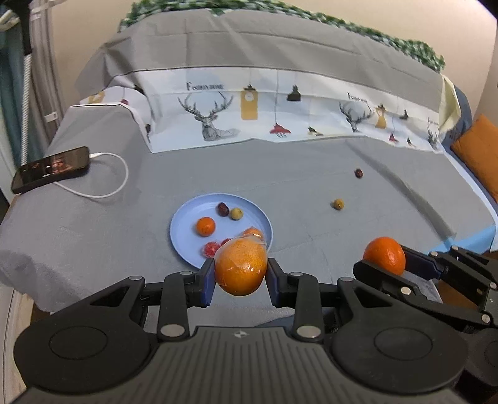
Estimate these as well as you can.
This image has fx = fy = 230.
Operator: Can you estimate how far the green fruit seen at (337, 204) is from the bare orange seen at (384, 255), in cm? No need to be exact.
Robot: 42 cm
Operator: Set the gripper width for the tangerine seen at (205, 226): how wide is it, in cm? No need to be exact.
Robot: 4 cm
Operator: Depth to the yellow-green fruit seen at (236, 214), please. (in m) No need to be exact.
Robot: 0.48 m
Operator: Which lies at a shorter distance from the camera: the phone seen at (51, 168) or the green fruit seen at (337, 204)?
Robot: The phone
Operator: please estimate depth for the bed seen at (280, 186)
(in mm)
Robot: 591 mm
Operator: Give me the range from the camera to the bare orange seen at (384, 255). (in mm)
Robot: 145 mm
